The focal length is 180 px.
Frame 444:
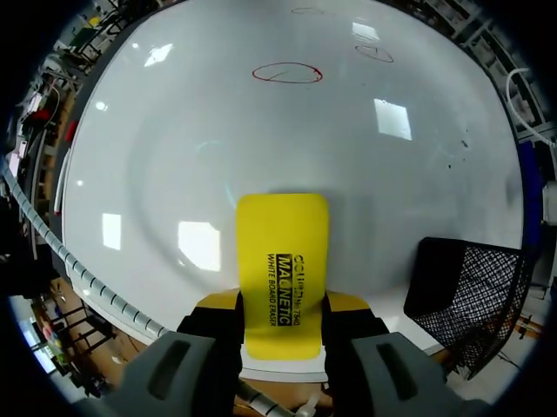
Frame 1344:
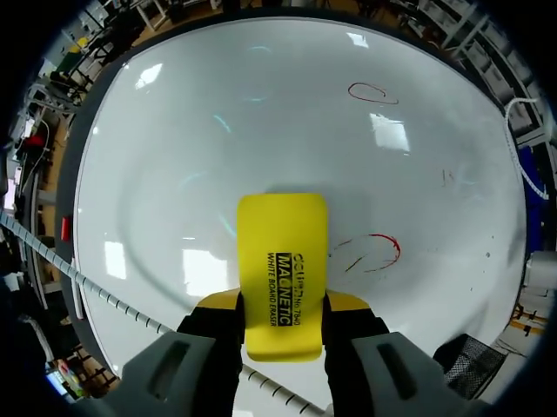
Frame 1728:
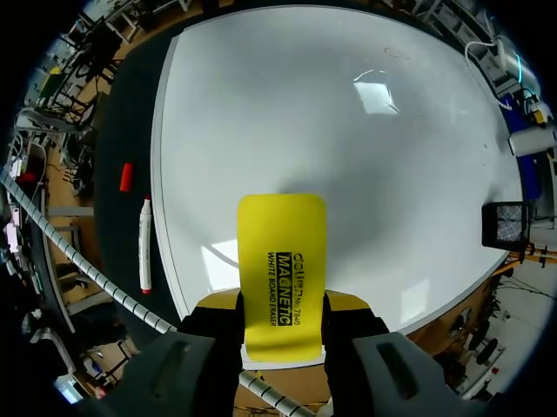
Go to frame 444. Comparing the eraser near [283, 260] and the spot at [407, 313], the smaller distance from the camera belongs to the eraser near [283, 260].
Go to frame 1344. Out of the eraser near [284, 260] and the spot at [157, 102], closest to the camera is the eraser near [284, 260].
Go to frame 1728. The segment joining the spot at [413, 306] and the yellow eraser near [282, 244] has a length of 21.6 centimetres.
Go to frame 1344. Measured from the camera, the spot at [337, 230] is 12.3 centimetres away.
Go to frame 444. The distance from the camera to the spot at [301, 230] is 8.8 centimetres.
